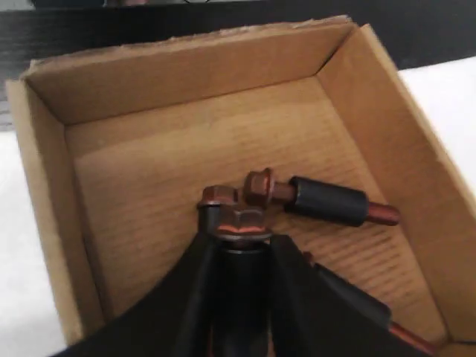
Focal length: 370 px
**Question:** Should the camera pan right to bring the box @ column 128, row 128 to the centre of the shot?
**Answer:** No.

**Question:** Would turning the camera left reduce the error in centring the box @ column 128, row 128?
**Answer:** Yes.

